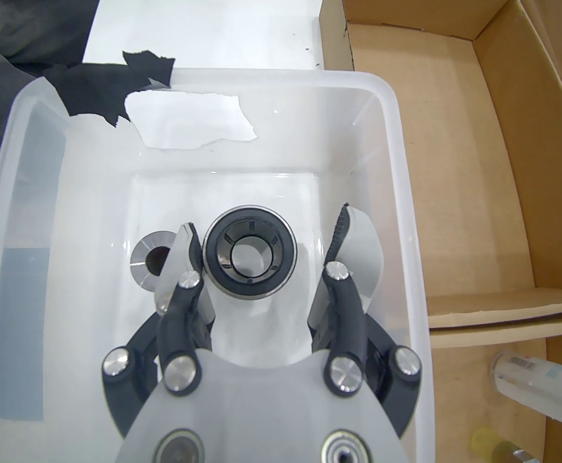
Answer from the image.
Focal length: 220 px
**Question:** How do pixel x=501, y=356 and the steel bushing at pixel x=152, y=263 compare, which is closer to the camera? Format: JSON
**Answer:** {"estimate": "steel bushing at pixel x=152, y=263"}

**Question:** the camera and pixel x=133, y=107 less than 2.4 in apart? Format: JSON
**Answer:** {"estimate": false}

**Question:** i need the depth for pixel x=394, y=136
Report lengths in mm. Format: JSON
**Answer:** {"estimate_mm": 110}

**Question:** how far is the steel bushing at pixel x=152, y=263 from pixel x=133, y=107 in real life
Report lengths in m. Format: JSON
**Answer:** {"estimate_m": 0.092}

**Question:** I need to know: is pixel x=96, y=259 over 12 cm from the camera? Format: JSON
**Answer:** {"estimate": true}

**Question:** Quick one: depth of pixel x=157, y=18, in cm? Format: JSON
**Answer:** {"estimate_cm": 22.1}

